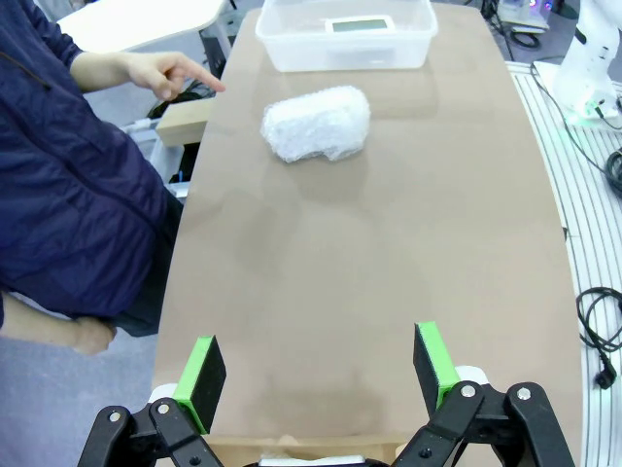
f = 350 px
Of point (511, 187) and point (210, 434), the camera is closer to point (210, 434).
From where the picture was taken, point (211, 135) is about 0.598 meters away.
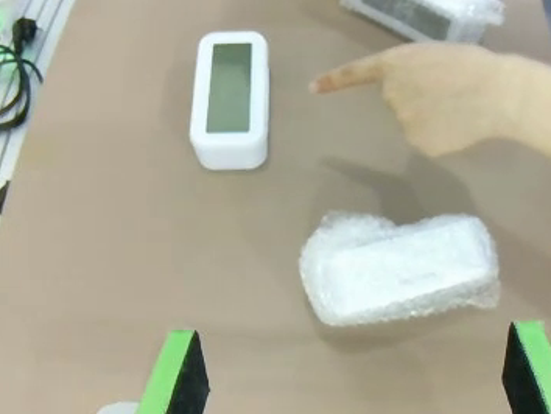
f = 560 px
Of point (11, 280) and point (340, 44), the camera is closer to point (11, 280).
From where the picture was taken, point (529, 125) is about 0.347 meters away.
